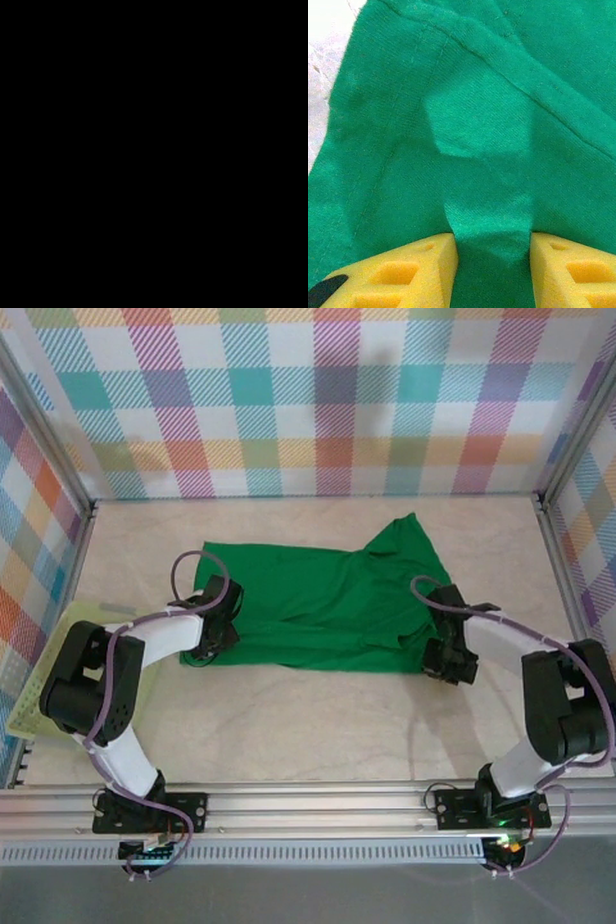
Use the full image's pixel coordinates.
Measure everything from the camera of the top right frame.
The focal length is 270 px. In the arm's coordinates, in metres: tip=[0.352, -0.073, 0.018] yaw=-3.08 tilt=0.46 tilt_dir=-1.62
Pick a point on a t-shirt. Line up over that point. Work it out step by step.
T-shirt: at (580, 85)
Spot straight below the gripper: (491, 247)
Offset right in the picture ≈ 0.029 m
Offset up in the picture ≈ 0.055 m
Picture right, in the arm's axes = (cos(yaw), sin(yaw)) = (cos(-3.08), sin(-3.08)) = (-0.998, -0.062)
Picture up, in the arm's axes = (-sin(yaw), cos(yaw)) = (0.062, -0.998)
Move = offset right × picture right + offset up × picture up = 0.029 × (-0.998, -0.062) + 0.055 × (0.062, -0.998) = (-0.026, -0.057) m
New position = tip + move = (0.352, -0.073) + (-0.026, -0.057) = (0.326, -0.130) m
Distance to move = √((-0.026)² + (-0.057)²) = 0.063 m
Lined up before moving (within 0.02 m)? 0.063 ≥ 0.02, so no
